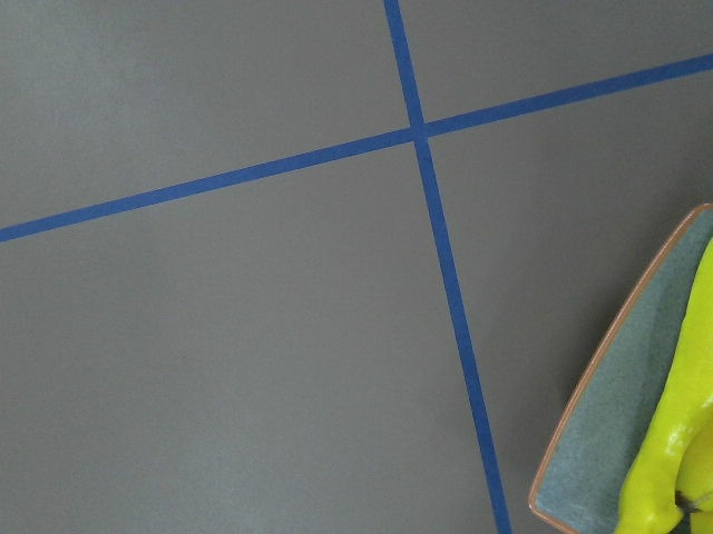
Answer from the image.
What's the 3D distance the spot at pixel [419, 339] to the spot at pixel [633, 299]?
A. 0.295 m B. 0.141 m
B. 0.141 m

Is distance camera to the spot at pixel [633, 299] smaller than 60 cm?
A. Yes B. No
A. Yes

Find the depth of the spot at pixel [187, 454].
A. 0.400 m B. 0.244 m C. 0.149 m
A. 0.400 m

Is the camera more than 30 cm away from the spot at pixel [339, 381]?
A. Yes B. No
A. Yes

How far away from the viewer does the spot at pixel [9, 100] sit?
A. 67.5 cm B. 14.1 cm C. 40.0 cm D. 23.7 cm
C. 40.0 cm

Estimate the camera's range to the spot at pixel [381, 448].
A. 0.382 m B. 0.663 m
A. 0.382 m

